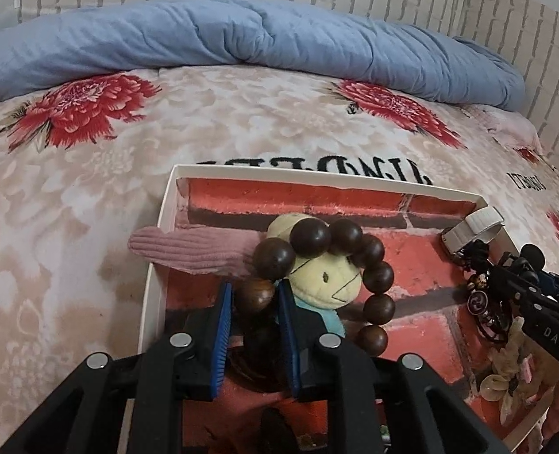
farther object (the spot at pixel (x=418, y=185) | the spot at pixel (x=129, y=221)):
the spot at pixel (x=418, y=185)
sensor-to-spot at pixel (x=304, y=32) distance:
46.2 cm
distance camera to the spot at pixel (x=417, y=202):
24.6 cm
